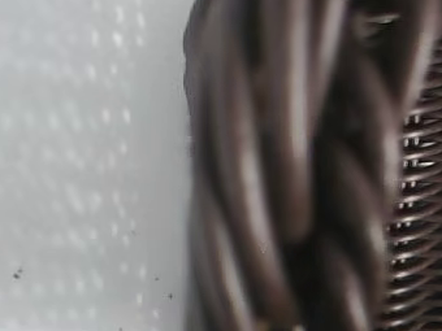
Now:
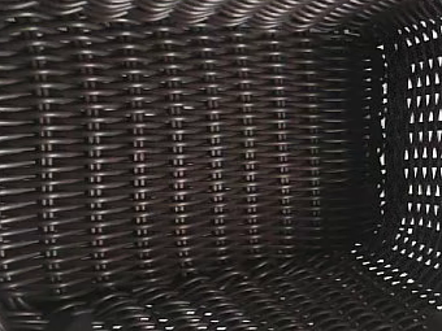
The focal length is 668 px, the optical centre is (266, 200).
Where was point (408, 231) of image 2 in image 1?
out of view
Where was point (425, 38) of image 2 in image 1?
out of view
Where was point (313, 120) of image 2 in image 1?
out of view
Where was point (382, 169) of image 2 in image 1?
out of view
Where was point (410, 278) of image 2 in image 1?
out of view
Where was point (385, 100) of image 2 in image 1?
out of view
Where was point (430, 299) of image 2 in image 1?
out of view
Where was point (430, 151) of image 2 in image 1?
out of view
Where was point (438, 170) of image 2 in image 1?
out of view
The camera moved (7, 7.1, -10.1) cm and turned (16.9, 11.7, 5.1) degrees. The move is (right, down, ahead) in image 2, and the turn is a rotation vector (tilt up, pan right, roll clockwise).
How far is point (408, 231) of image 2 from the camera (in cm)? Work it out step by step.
Match in image 1: out of view, so can't triangulate
Depth ≈ 37.1 cm
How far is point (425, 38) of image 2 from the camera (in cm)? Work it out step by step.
Match in image 1: out of view, so can't triangulate
Depth ≈ 34.8 cm
